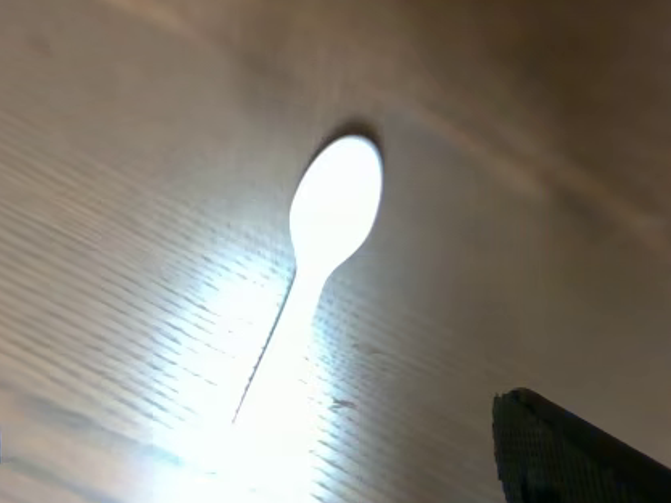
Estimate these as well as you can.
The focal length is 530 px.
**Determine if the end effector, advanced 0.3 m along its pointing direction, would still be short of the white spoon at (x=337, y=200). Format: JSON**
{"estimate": false}

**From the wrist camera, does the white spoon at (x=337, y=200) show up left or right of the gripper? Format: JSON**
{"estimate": "right"}

